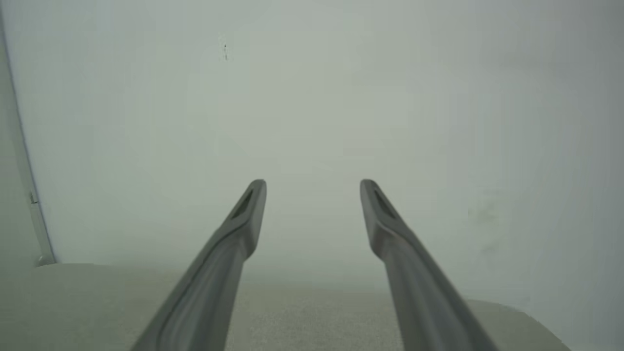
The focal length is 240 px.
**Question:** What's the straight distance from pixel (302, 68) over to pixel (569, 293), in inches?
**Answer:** ~35.3in

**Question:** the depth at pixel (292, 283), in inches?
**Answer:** Around 26.8in.

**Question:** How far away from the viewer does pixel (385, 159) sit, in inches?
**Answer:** Depth: 23.5in.

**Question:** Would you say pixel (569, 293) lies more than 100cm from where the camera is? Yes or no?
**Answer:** no

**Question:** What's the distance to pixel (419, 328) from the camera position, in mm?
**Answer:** Depth: 57mm.

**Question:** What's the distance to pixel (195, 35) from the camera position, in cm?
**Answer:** Roughly 62.3cm from the viewpoint.

